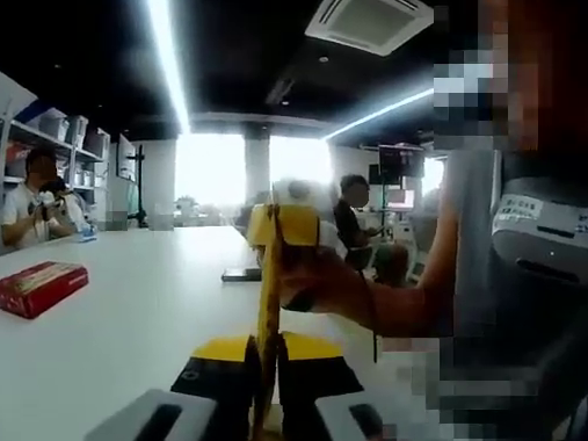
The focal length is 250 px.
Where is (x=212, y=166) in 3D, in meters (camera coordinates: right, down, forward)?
(-1.692, -1.137, 4.882)

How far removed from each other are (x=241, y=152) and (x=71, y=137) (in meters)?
3.45

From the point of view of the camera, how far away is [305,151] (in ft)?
17.66

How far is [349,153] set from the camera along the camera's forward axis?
220.09 inches

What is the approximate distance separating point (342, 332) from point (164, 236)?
4.240ft

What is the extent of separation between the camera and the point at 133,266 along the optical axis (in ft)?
2.10

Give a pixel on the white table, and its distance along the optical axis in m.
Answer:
[130,311], 0.351 m

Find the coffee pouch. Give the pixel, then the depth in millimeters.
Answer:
(271,288), 111 millimeters

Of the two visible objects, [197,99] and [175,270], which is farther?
[197,99]

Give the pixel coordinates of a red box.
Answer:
[38,287]

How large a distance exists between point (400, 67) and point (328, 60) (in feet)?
3.47

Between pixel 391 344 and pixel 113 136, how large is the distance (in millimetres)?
5572

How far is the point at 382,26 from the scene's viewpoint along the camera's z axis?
1.58 meters

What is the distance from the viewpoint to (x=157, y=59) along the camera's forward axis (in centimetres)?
226.6

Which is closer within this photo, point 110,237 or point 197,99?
point 110,237

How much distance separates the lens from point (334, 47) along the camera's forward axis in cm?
249.2

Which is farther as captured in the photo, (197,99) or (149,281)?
(197,99)

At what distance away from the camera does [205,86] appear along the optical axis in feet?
11.08

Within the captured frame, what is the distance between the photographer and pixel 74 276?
14.91 inches

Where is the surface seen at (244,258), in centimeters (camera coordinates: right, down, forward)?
(-17.0, 12.9, 82.5)
